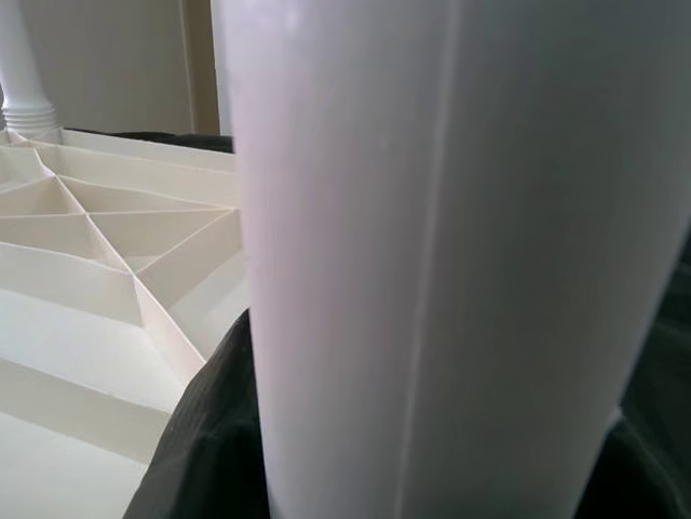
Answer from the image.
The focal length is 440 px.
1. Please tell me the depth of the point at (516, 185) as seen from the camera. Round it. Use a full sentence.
The point at (516, 185) has a depth from the camera of 5 centimetres.
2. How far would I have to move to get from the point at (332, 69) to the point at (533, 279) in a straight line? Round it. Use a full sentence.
A string stretched from the point at (332, 69) to the point at (533, 279) would measure 3 centimetres.
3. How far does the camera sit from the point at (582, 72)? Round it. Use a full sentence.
The point at (582, 72) has a depth from the camera of 4 centimetres.
